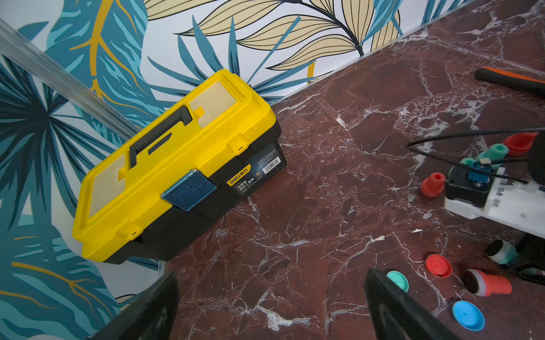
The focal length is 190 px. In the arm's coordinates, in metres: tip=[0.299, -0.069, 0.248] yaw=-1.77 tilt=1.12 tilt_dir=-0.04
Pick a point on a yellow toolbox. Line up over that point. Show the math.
Yellow toolbox: at (176, 165)
Where the gripper would land: (324, 302)
Offset right in the picture: about -0.170 m
Offset up in the picture: about 0.156 m
Picture right, in the arm's axes = (cos(yaw), sin(yaw)) = (cos(-1.77), sin(-1.77)) = (-0.198, -0.980)
Picture up, in the arm's axes = (-sin(yaw), cos(yaw)) = (0.980, -0.198)
Move = offset right * picture right + offset up * picture up = -0.170 * (-0.198, -0.980) + 0.156 * (0.980, -0.198) = (0.187, 0.136) m
New position = tip + move = (0.299, -0.069) + (0.187, 0.136) = (0.486, 0.067) m
Distance to move = sqrt(0.187^2 + 0.136^2) = 0.231 m
Lined up before the move (within 0.02 m)? 0.231 >= 0.02, so no
